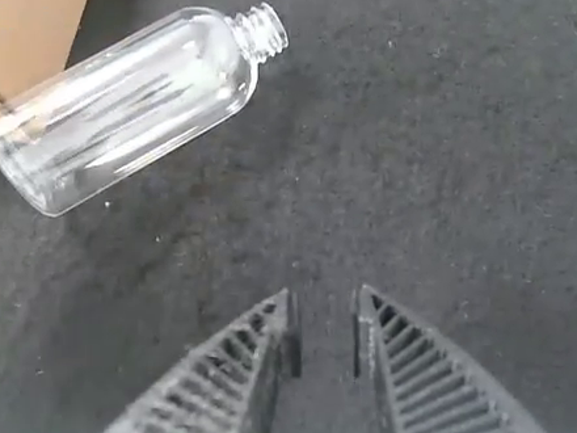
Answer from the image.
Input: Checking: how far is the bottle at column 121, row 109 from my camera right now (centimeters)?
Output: 20.8 centimeters
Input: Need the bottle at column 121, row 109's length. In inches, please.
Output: 4.4 inches
